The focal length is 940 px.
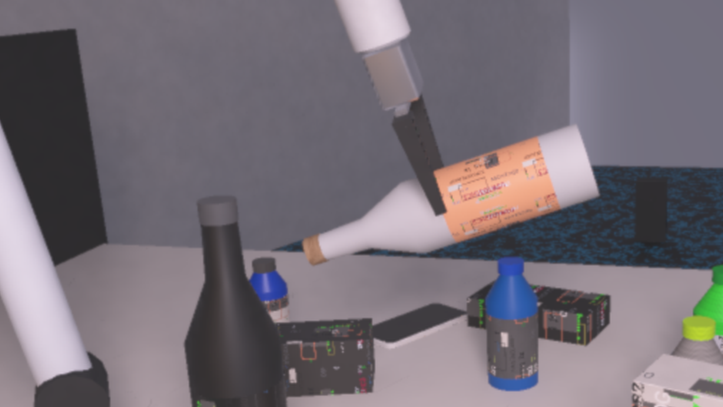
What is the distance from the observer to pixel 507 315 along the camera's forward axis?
1.037 metres

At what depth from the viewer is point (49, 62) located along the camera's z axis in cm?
166.8

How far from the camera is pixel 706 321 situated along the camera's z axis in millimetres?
842

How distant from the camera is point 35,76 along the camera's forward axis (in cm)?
163.6

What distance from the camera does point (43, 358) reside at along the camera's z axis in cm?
85.4

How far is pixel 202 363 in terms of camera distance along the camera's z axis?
2.448 feet

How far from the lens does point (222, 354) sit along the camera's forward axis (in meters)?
0.740

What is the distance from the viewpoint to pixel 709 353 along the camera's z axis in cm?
83.2

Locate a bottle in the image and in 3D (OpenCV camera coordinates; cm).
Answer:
[238,391], at (-9.6, 14.8, 74.7)

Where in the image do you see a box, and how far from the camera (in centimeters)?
(328, 357), 107.7 centimeters

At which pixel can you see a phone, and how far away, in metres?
(415, 324), 1.264 metres
